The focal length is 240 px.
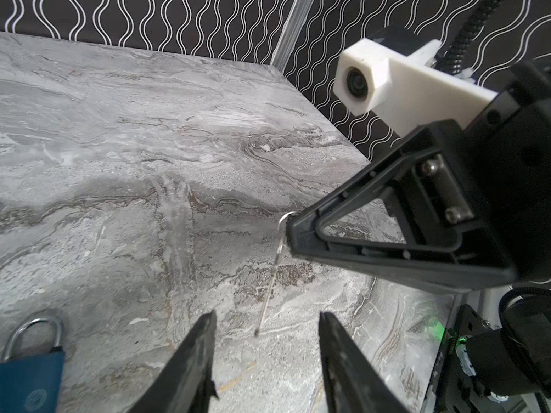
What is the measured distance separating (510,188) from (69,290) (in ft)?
0.984

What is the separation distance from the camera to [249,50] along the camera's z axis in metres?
0.680

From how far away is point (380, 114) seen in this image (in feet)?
0.514

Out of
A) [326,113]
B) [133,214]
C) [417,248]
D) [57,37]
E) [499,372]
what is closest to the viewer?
[417,248]

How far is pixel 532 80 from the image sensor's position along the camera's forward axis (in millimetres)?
83

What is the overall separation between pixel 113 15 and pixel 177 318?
0.538 metres

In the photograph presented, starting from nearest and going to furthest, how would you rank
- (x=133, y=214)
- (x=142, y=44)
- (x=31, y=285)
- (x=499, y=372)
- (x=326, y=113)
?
(x=31, y=285) → (x=133, y=214) → (x=499, y=372) → (x=142, y=44) → (x=326, y=113)

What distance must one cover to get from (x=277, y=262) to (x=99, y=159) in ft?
0.822

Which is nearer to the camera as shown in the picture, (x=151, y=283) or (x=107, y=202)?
(x=151, y=283)

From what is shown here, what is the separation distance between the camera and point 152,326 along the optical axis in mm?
215

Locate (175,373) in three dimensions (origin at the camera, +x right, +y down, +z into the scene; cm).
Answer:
(-2.9, 4.5, 7.0)

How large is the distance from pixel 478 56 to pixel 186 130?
56.3cm

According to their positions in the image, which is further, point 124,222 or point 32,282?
point 124,222

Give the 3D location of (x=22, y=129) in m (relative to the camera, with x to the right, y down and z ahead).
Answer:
(-0.294, -0.083, 0.262)

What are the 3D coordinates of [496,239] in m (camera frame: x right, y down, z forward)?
(0.081, 0.011, 0.090)

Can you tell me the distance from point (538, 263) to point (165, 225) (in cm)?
28.8

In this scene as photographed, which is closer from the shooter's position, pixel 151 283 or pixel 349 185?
pixel 349 185

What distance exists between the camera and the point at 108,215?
25.2cm

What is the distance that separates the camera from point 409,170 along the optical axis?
0.366ft

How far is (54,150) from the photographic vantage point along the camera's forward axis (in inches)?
10.46

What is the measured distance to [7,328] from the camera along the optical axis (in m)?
0.175

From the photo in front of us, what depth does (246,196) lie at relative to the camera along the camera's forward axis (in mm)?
356

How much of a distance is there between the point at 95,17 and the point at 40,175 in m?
0.361
